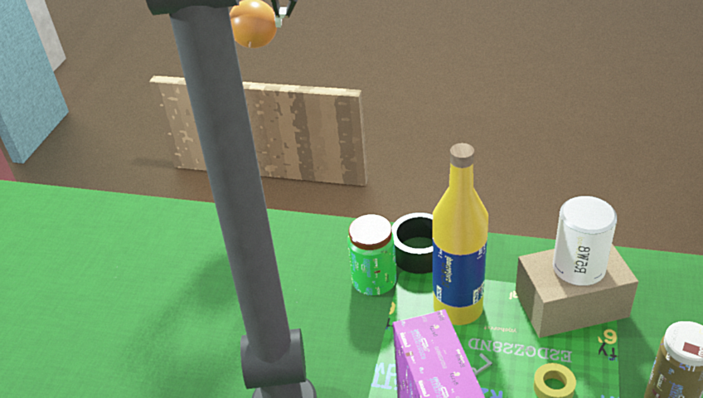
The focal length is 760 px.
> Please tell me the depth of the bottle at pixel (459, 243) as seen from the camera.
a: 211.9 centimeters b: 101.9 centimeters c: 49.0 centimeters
b
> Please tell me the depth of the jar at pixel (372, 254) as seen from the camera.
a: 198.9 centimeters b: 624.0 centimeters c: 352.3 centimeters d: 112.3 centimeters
d
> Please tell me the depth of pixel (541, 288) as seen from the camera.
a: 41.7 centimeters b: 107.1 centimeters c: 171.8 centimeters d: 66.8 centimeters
b
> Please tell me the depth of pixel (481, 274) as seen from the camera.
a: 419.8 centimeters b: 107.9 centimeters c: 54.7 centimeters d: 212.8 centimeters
b
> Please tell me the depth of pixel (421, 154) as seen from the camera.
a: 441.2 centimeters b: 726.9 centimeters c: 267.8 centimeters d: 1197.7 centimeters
c
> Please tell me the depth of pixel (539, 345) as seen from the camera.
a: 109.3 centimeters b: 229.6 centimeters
a
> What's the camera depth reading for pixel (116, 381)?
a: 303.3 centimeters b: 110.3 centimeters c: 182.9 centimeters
b
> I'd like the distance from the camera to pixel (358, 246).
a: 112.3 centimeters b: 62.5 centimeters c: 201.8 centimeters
a
